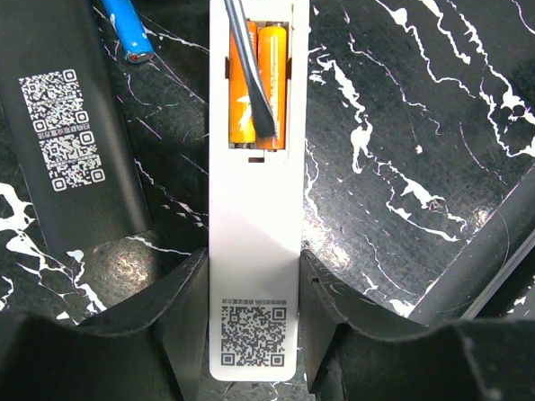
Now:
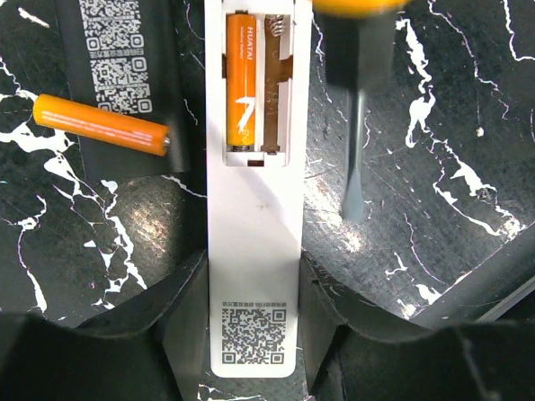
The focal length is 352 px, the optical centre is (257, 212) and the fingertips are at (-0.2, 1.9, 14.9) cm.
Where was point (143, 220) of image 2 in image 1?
[113, 284]
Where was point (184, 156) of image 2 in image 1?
[145, 217]
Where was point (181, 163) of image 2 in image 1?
[143, 223]
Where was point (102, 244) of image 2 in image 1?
[75, 313]
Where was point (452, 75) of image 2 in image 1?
[383, 102]
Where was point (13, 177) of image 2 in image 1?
out of view
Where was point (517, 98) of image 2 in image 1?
[445, 114]
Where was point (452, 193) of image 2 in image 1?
[405, 209]
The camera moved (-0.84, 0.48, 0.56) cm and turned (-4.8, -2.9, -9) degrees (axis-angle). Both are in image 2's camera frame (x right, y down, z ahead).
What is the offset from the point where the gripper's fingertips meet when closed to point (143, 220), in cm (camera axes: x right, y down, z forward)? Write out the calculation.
Match in image 1: (113, 284)
Lens distortion: small
With the camera's turn undone = (113, 284) rotated by (4.8, 2.9, 9) degrees = (128, 232)
Disparity in x = 128 − 143 = -15 px
Pixels from centre = 128 − 257 = -129 px
Depth = (focal length × move right − pixels from centre × move ahead) / disparity = (352 × (-0.84) − (-129) × 0.56) / (-15) = (-295.68 − (-72.24)) / (-15) = -223.44 / (-15) = 14.9 cm
Right of the camera = (x − centre x) × depth / focal length = (143 − 257) × 14.9 / 352 = -4.8 cm
Down from the camera = (y − centre y) × depth / focal length = (220 − 212) × 14.9 / 352 = 0.3 cm
Offset = (right, down, depth) − fingertips = (-4.8, 0.3, 14.9) − (-0.2, 1.9, 14.9) = (-4.6, -1.6, 0.0) cm
Would the fingertips close on that exact spot? maybe
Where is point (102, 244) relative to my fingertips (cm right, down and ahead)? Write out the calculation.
Match in image 1: (75, 313)
Lens distortion: small
With the camera's turn undone = (75, 313) rotated by (4.8, 2.9, 9) degrees = (89, 253)
Disparity in x = 89 − 102 = -13 px
Pixels from centre = 89 − 257 = -168 px
Depth = (focal length × move right − pixels from centre × move ahead) / disparity = (352 × (-0.84) − (-168) × 0.56) / (-13) = (-295.68 − (-94.08)) / (-13) = -201.6 / (-13) = 15.5 cm
Right of the camera = (x − centre x) × depth / focal length = (102 − 257) × 15.5 / 352 = -6.8 cm
Down from the camera = (y − centre y) × depth / focal length = (244 − 212) × 15.5 / 352 = 1.4 cm
Offset = (right, down, depth) − fingertips = (-6.8, 1.4, 15.5) − (-0.2, 1.9, 14.9) = (-6.6, -0.5, 0.6) cm
Would the fingertips close on that exact spot? no
